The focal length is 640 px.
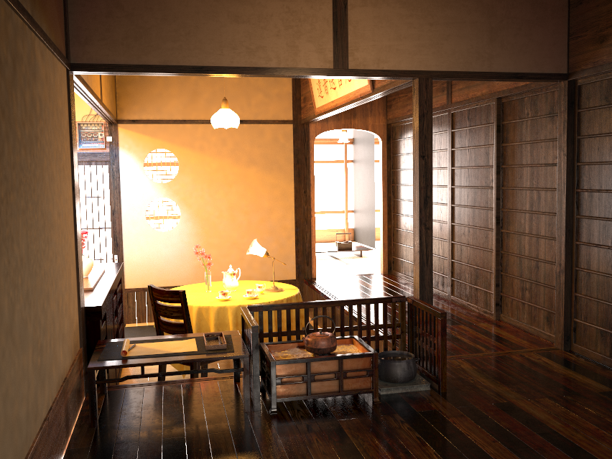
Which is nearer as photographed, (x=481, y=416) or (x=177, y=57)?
(x=481, y=416)

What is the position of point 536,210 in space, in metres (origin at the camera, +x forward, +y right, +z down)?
(5.17, 1.88, -0.16)

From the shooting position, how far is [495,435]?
128 inches

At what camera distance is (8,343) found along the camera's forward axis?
86.9 inches

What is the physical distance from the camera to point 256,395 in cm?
366

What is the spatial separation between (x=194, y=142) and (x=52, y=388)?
5233 mm

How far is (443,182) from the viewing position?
22.3 feet

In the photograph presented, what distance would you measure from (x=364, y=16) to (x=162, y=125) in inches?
163

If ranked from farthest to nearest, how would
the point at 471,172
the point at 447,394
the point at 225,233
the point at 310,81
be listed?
the point at 225,233 > the point at 310,81 > the point at 471,172 > the point at 447,394

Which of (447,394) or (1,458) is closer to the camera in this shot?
(1,458)

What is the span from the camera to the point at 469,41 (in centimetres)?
442

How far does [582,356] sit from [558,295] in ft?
1.56

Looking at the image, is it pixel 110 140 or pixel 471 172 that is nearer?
pixel 471 172

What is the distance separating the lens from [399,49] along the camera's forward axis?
4318 millimetres

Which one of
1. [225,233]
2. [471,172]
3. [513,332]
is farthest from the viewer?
[225,233]

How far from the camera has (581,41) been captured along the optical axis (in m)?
4.44

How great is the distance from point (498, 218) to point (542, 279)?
787 mm

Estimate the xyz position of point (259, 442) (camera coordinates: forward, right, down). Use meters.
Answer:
(3.23, -0.23, 1.08)

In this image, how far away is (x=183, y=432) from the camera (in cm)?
339

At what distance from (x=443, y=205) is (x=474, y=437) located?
150 inches

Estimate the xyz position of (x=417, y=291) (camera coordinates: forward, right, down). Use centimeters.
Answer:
(451, 79, 44)

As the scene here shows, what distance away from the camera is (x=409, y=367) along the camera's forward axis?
13.0ft

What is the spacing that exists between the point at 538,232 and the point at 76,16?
12.4 ft
